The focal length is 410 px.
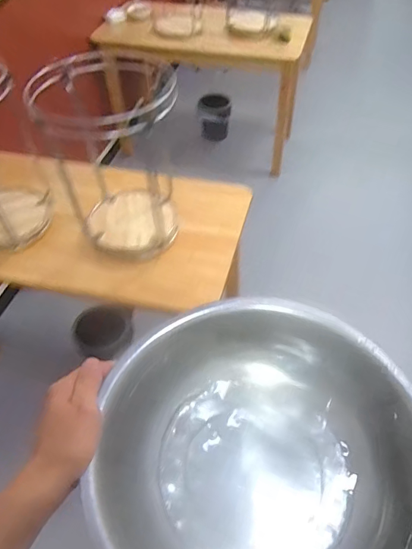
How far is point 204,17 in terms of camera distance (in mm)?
2400

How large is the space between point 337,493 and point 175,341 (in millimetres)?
269

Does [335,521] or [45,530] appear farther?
[45,530]

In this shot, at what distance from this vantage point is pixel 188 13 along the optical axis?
7.819 ft

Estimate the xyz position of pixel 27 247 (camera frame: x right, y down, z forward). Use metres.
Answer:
(-0.551, -0.079, 1.316)

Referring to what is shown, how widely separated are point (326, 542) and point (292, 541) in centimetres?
3.7

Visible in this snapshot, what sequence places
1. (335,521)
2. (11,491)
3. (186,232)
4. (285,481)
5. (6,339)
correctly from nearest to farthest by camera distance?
(11,491), (335,521), (285,481), (186,232), (6,339)

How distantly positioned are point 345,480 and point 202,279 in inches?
32.66

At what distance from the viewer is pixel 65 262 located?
131.4 cm

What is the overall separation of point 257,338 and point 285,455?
153mm

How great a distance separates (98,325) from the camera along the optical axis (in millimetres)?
1718

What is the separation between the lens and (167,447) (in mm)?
485

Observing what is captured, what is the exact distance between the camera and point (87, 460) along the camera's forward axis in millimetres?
389

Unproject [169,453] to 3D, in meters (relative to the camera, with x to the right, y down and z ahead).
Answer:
(-0.044, 0.217, 0.483)

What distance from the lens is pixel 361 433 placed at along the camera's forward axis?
48.6 centimetres

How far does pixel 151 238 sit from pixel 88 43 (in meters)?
1.634

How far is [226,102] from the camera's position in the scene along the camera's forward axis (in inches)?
106.43

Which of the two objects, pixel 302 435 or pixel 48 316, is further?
pixel 48 316

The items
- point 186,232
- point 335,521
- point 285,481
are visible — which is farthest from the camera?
point 186,232

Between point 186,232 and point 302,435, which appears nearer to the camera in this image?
point 302,435

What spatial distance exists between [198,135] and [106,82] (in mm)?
660

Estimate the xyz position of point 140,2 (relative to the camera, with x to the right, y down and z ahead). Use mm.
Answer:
(-354, -1486, 2418)

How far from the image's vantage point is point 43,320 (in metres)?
2.076
